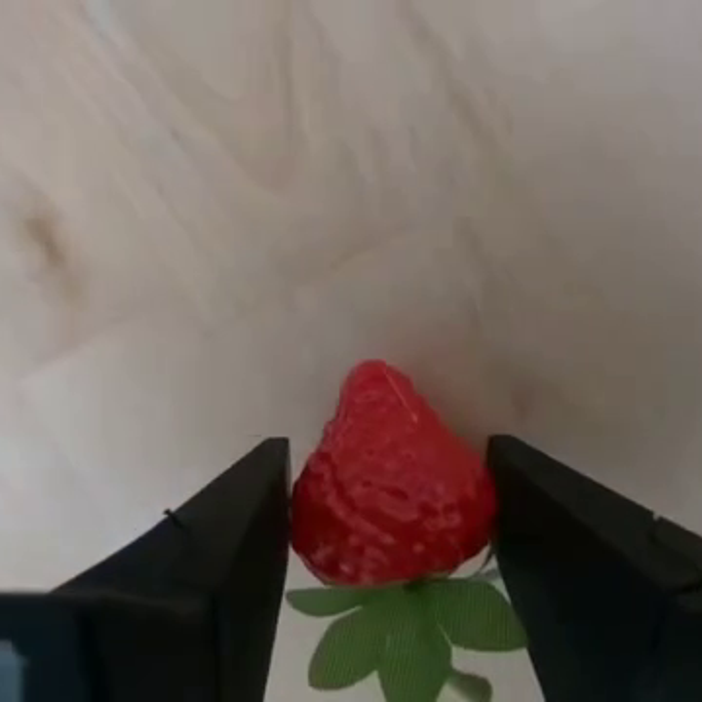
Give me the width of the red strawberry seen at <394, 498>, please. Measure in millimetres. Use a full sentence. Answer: The red strawberry seen at <394, 498> has a width of 28 millimetres.
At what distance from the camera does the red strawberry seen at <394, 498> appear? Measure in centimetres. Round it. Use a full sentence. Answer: The estimated depth of the red strawberry seen at <394, 498> from the camera is 9 centimetres.
